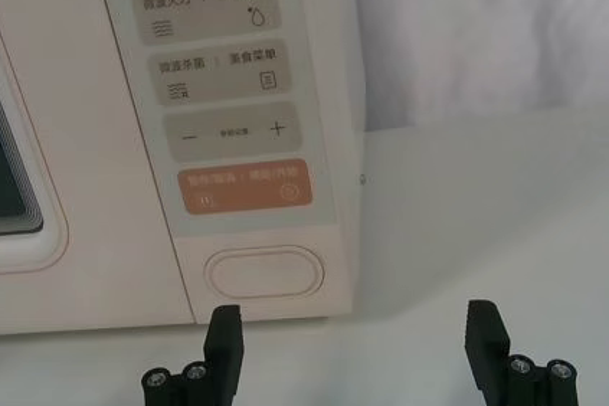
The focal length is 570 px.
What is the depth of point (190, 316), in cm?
28.1
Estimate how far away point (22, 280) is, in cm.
28.2
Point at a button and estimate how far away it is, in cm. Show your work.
Location: (288, 271)
Edge pixels: (206, 276), (322, 269)
Size in pixels = sqrt((322 - 206)^2 + (276 - 269)^2) = 116 px
Real size: about 5.6 cm
Distance from the camera = focal length * real size / size in pixels = 570 * 5.6 / 116 = 27.5 cm
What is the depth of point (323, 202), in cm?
25.1
